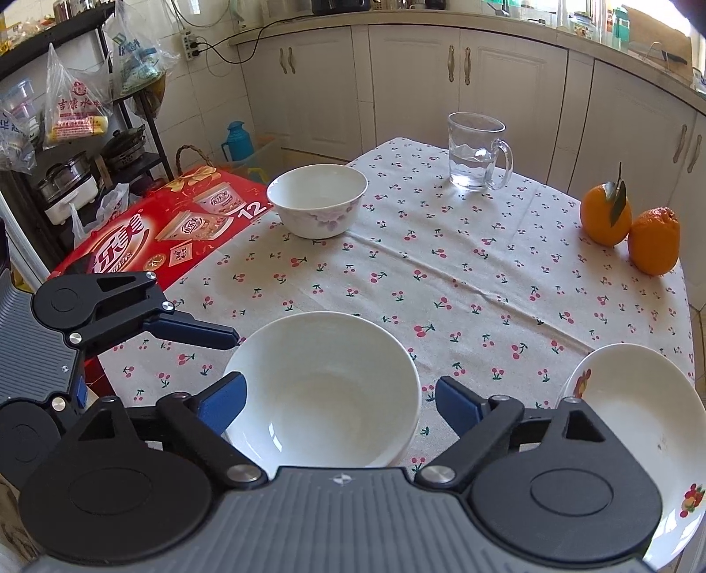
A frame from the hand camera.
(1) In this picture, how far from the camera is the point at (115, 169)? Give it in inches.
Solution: 42.6 inches
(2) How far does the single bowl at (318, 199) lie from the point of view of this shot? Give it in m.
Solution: 0.394 meters
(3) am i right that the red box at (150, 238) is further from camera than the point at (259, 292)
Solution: yes
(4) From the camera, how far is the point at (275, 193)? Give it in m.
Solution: 0.357 meters
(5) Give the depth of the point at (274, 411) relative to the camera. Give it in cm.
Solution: 17.3 centimeters
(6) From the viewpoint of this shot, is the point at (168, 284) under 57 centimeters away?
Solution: yes
